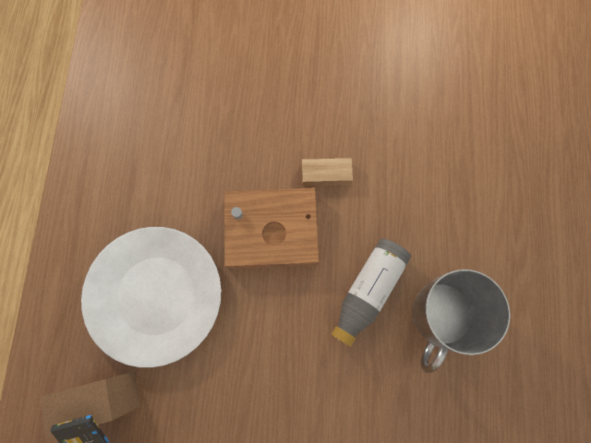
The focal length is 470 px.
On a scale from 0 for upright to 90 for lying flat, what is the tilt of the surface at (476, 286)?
4 deg
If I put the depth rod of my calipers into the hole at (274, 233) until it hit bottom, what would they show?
0.3 in
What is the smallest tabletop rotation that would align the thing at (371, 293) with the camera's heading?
33 deg
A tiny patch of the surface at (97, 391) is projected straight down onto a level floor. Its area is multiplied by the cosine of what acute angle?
0 deg
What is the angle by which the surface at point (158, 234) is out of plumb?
60 deg
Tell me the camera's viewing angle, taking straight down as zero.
13 deg
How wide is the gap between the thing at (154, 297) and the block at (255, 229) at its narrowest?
0.5 in
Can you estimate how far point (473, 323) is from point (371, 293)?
6.0 in
